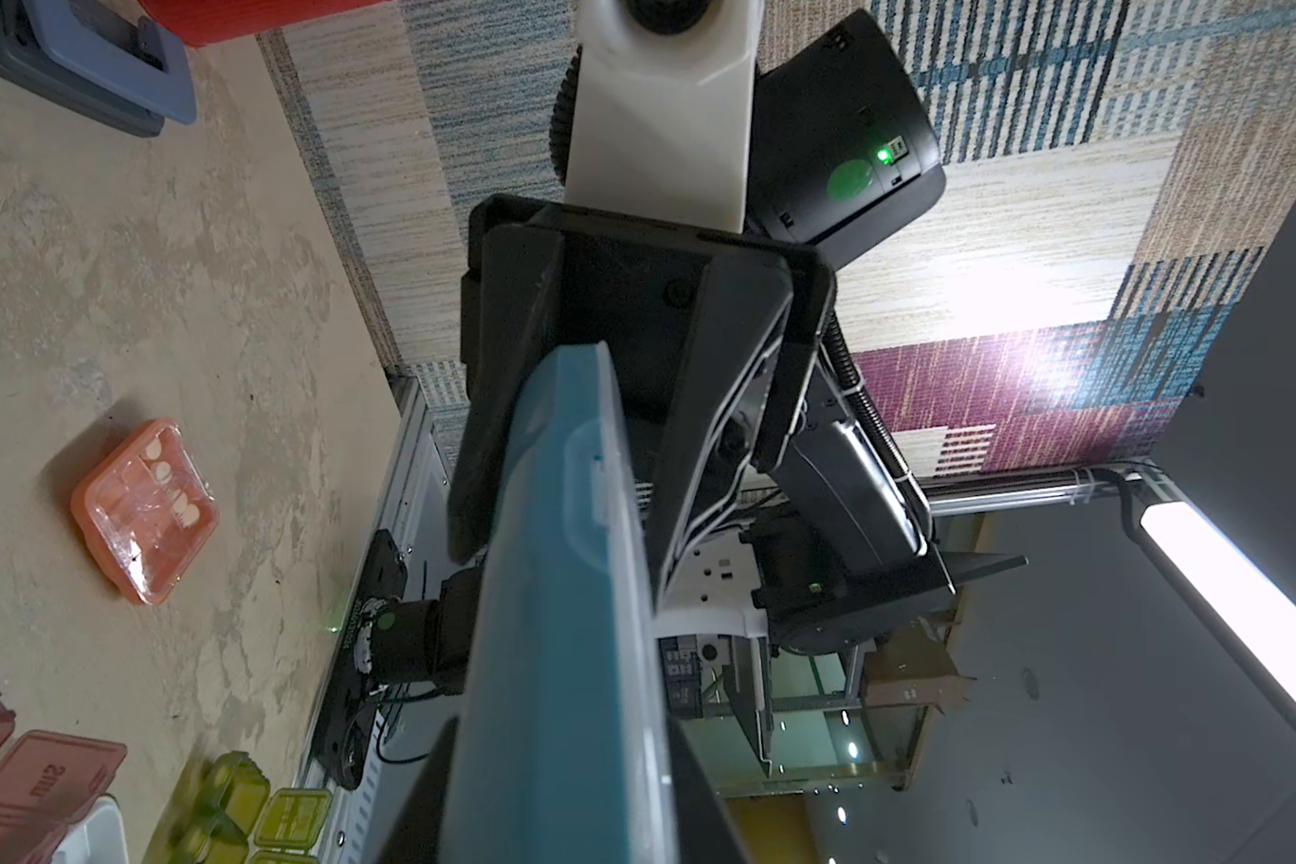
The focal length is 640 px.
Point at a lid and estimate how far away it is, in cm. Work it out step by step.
Location: (53, 773)
Opposite edges: (41, 817), (55, 733)
Span in the image = sqrt((55 - 41)**2 + (817 - 733)**2) = 85 px
Actual span ~ 2.9 cm
Depth = focal length * actual span / span in the image = 640 * 2.9 / 85 = 21.8 cm
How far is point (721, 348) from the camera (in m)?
0.14
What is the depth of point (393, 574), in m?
0.61
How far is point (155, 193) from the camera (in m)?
0.37
